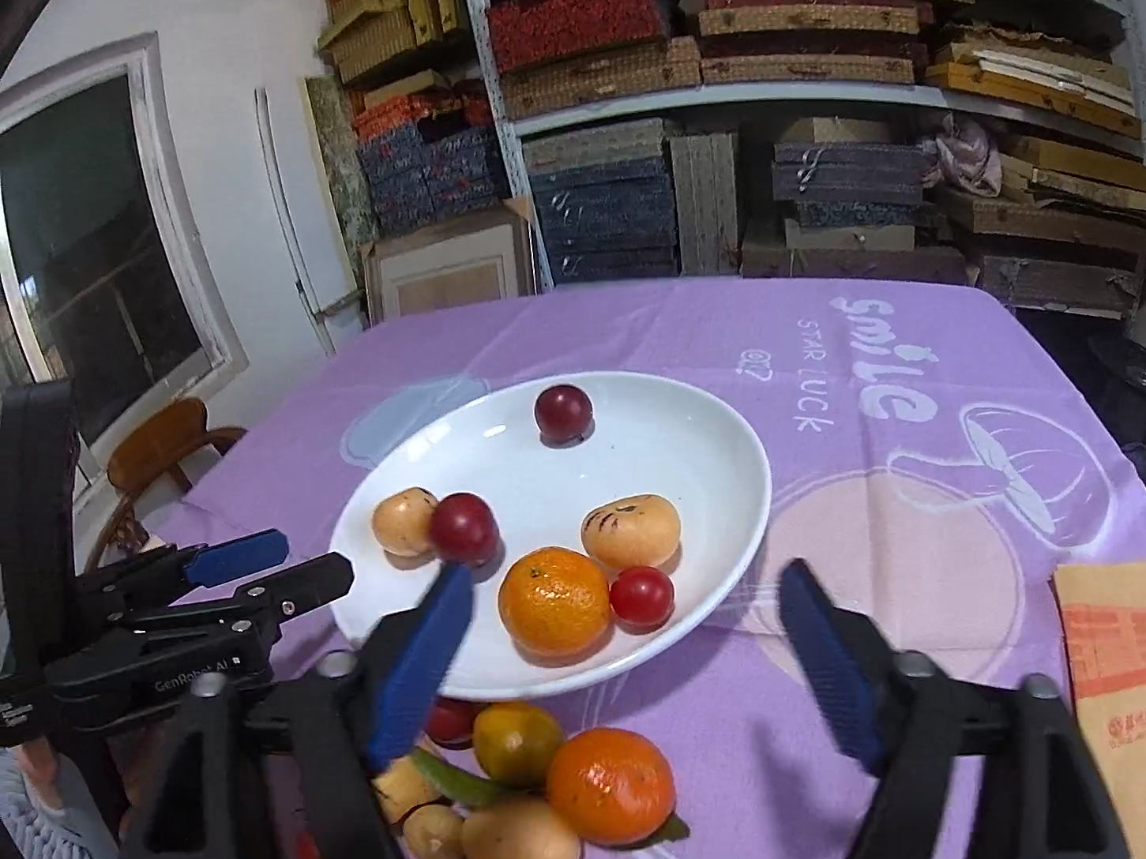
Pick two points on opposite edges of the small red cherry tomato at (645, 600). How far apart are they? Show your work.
Actual size ~ 2.7 cm
Opposite edges: (610, 600), (674, 600)
Size in the image = 674 - 610 = 64 px
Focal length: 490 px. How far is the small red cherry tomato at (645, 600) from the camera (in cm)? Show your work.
Depth = focal length * actual size / size in the image = 490 * 2.7 / 64 = 20.7 cm
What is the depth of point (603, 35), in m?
0.83
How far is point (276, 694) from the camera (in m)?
0.06
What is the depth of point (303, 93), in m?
1.01
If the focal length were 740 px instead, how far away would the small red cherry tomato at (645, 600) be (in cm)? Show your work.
Depth = focal length * actual size / size in the image = 740 * 2.7 / 64 = 31.2 cm
